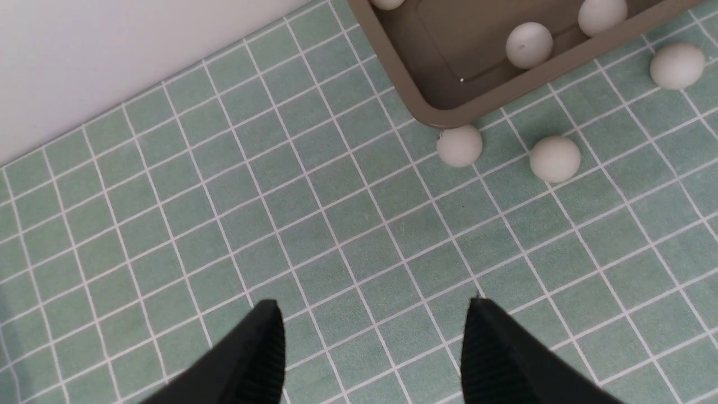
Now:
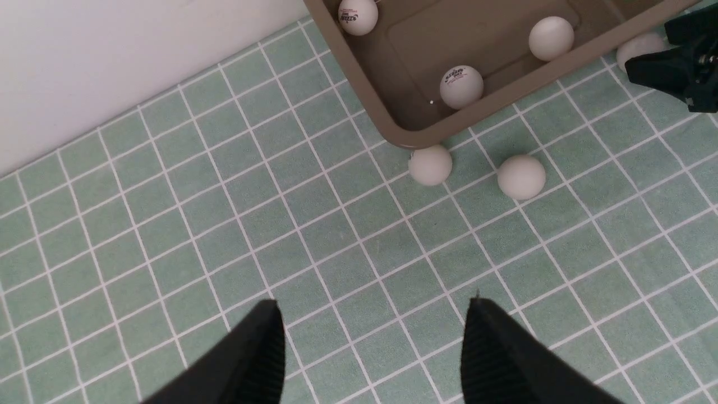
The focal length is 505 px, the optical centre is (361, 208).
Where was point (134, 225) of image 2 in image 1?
[159, 202]
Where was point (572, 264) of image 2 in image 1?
[605, 250]
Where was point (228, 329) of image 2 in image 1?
[251, 307]
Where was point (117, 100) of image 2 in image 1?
[142, 75]
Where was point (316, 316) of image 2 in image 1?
[340, 298]
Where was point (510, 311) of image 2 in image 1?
[539, 297]
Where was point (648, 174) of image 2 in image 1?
[688, 158]
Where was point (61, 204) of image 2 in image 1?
[87, 180]
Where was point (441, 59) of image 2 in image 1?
[473, 35]
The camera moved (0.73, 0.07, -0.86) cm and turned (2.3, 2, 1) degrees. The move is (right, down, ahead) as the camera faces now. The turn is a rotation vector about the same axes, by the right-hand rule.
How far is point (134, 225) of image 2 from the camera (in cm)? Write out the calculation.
Same point in image 1: (159, 202)
Lens distortion: small
Without the rotation = (159, 202) rotated by (-2.3, -2, -1) degrees = (138, 226)
Disparity in x = 138 - 134 = 4 px, too small to triangulate
Depth by eye ≈ 50.4 cm
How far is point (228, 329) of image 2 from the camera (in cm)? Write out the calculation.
Same point in image 1: (251, 307)
Lens distortion: small
Without the rotation = (251, 307) rotated by (-2.3, -2, -1) degrees = (233, 331)
Disparity in x = 233 - 228 = 5 px, too small to triangulate
Depth by eye ≈ 46.5 cm
